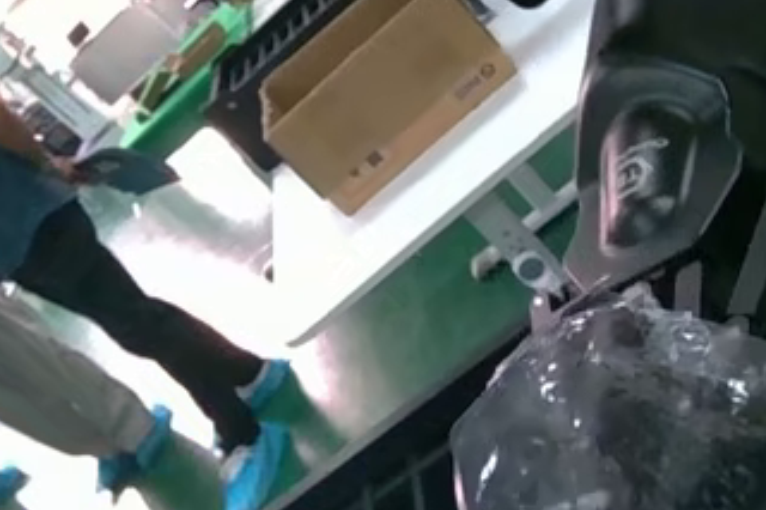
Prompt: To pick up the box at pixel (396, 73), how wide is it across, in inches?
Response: About 11.8 in.

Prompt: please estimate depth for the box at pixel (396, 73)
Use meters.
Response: It's roughly 1.175 m from the lens.

